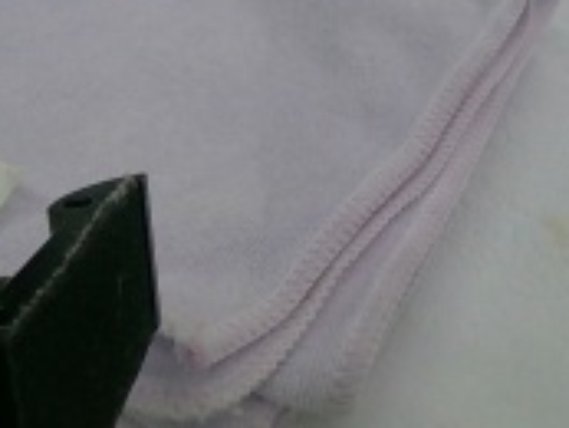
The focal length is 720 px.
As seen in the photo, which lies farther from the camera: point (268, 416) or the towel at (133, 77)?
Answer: towel at (133, 77)
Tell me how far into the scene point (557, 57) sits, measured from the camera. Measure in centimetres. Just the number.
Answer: 23.9
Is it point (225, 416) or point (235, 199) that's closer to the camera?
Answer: point (225, 416)
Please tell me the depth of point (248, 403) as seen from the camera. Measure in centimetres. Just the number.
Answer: 14.5
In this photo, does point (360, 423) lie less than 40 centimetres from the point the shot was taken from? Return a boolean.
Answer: true
